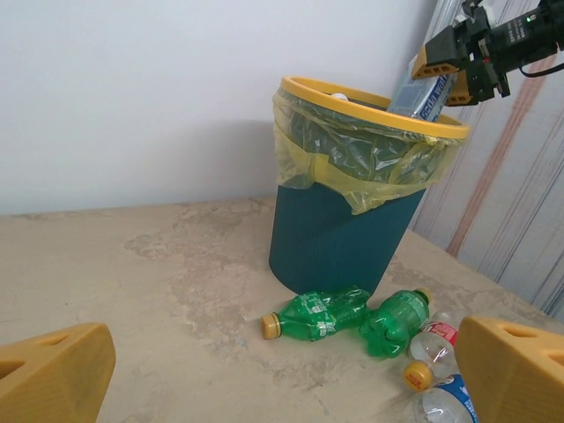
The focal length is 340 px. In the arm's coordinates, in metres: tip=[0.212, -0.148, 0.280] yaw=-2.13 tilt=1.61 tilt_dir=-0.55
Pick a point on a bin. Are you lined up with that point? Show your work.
Bin: pixel (335, 239)
Where the gripper would land if lowered straight down: below the picture
Error right in the picture ≈ 0.108 m
Error up in the picture ≈ 0.354 m
Picture right, in the arm's axes = (cos(yaw), sin(yaw)) = (cos(-2.13), sin(-2.13)) = (-0.531, -0.848)
Picture up, in the arm's axes = (-sin(yaw), cos(yaw)) = (0.848, -0.531)
Move = error right × picture right + error up × picture up = 0.108 × (-0.531, -0.848) + 0.354 × (0.848, -0.531) = (0.243, -0.280) m
New position = tip + move = (0.212, -0.148) + (0.243, -0.280) = (0.455, -0.428) m
Distance to move = √(0.243² + (-0.280)²) = 0.371 m
Lined up (within 0.02 m)? 0.371 ≥ 0.02, so no
